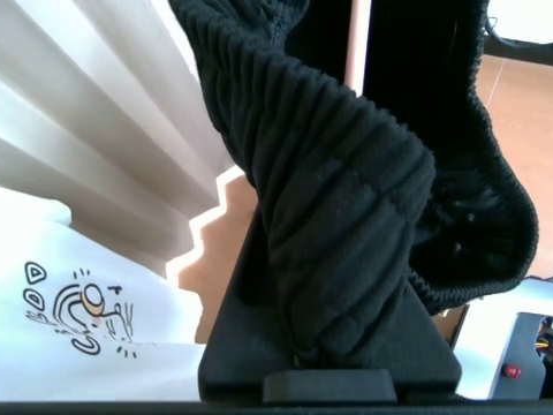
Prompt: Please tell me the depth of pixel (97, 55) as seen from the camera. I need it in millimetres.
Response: roughly 846mm

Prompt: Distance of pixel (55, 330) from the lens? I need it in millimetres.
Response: roughly 501mm

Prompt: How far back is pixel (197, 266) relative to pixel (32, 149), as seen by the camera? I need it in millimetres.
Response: roughly 602mm

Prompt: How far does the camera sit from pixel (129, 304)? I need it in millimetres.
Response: roughly 680mm

